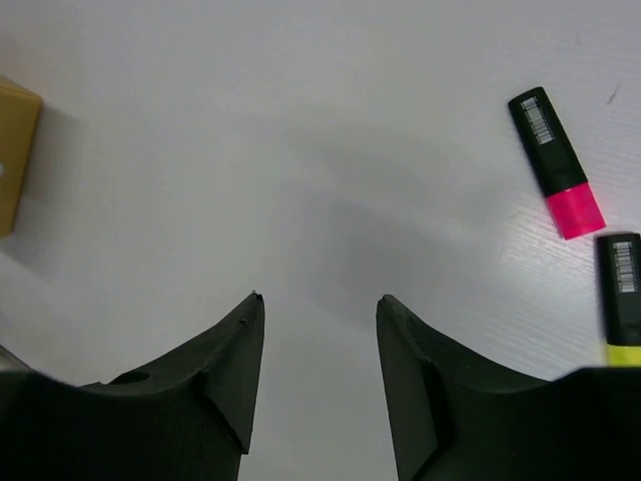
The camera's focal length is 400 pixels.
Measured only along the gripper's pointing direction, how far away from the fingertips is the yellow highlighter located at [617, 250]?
The yellow highlighter located at [617, 250]: 0.082 m.
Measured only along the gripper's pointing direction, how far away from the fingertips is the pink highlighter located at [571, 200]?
The pink highlighter located at [571, 200]: 0.110 m.
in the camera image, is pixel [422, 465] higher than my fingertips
No.
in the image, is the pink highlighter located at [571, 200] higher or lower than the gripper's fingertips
The pink highlighter located at [571, 200] is higher in the image.
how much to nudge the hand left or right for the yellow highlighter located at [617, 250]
It's 0.194 m to the right.
